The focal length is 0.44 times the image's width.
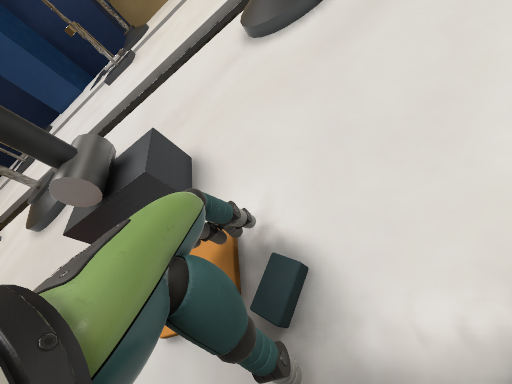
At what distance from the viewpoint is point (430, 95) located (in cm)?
21.3

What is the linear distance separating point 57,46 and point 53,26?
0.595ft

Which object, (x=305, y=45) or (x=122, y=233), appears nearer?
(x=122, y=233)

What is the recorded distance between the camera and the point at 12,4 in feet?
7.044

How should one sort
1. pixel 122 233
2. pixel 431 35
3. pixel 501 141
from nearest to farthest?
1. pixel 122 233
2. pixel 501 141
3. pixel 431 35

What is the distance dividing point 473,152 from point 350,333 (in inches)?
6.20

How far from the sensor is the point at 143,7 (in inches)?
108.33

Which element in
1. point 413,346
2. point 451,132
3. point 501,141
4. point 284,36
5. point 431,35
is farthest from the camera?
point 284,36

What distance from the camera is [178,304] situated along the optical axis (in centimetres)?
8.9

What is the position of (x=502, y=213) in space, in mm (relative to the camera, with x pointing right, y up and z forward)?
(154, -13, 147)

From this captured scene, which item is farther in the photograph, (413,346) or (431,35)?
(431,35)

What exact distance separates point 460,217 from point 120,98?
1.353m

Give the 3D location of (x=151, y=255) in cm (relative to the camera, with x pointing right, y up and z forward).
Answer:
(-3.8, -2.3, 8.5)

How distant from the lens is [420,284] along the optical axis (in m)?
0.152

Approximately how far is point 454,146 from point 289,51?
31.2cm

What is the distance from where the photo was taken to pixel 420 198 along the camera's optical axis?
0.580 feet

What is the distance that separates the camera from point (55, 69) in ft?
7.011

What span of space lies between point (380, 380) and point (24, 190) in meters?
1.955

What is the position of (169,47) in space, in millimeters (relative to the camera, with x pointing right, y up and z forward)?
(-399, 666, 1085)

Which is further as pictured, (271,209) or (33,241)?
(33,241)

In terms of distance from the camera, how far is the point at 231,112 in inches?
16.02

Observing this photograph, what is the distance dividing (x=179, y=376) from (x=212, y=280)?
0.187 meters

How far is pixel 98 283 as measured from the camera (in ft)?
0.230
